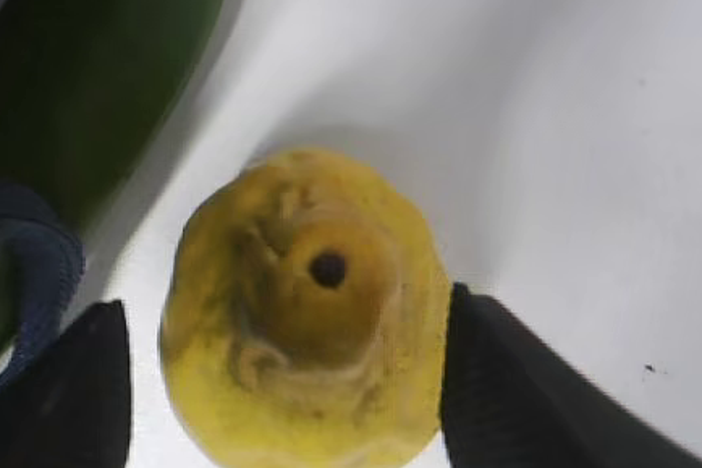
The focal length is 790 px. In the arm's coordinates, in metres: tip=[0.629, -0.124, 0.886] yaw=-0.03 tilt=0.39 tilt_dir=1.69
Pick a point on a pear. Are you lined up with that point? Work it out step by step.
Pear: at (308, 340)
Where the gripper would land: (293, 327)
Gap right in the image ≈ 0.002 m
Gap up in the image ≈ -0.002 m
Image right, in the arm's axes = (cos(yaw), sin(yaw)) = (cos(-0.03), sin(-0.03)) = (1.000, -0.030)
Image up, in the arm's axes = (-sin(yaw), cos(yaw)) = (0.030, 1.000)
Move = gap right · image right + gap up · image up = 0.002 · (1.000, -0.030) + (-0.002) · (0.030, 1.000) = (0.002, -0.002) m
New position = tip + move = (0.629, -0.124) + (0.002, -0.002) = (0.631, -0.126) m
Length of the move = √(0.002² + (-0.002)²) = 0.003 m
Lined up (within 0.02 m)? 0.003 < 0.02, so yes
